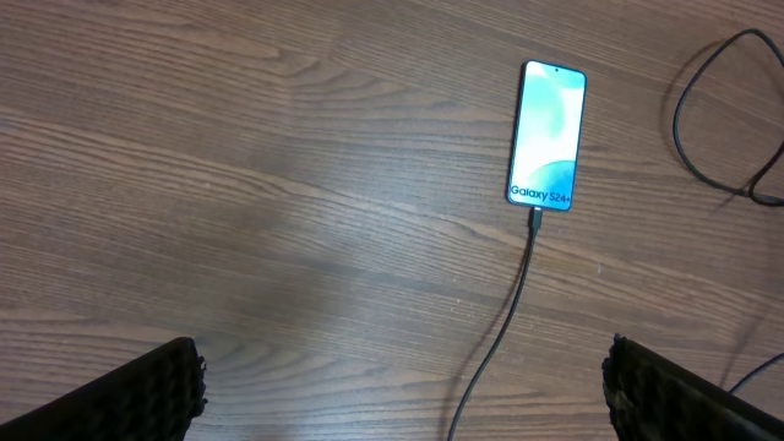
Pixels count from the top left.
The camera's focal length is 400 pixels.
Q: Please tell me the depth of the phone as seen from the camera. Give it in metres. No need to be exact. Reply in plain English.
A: The phone is at a depth of 0.43 m.
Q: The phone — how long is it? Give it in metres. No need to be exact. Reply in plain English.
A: In real life, the phone is about 0.16 m long.
